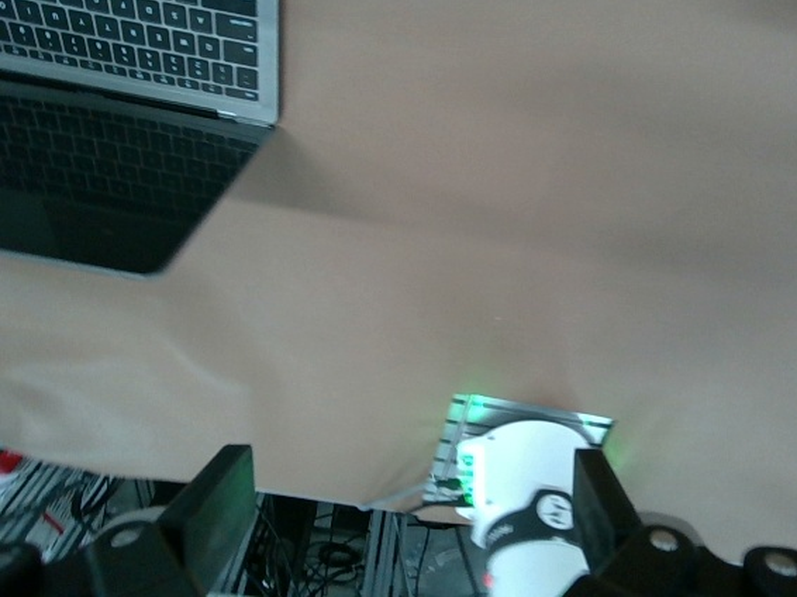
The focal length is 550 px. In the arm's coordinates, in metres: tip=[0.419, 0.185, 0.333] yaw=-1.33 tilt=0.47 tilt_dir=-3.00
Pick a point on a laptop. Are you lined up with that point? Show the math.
Laptop: at (138, 26)
Spot straight below the gripper: (455, 109)
Error right in the image ≈ -0.239 m
Error up in the image ≈ 0.067 m
Image right, in the arm's axes = (cos(yaw), sin(yaw)) = (cos(-1.33), sin(-1.33)) = (0.238, -0.971)
Image up, in the arm's axes = (-sin(yaw), cos(yaw)) = (0.971, 0.238)
Move = error right · image right + error up · image up = -0.239 · (0.238, -0.971) + 0.067 · (0.971, 0.238) = (0.008, 0.248) m
New position = tip + move = (0.419, 0.185) + (0.008, 0.248) = (0.427, 0.433) m
Length of the move = √(0.008² + 0.248²) = 0.248 m
Lined up (within 0.02 m)? 0.248 ≥ 0.02, so no
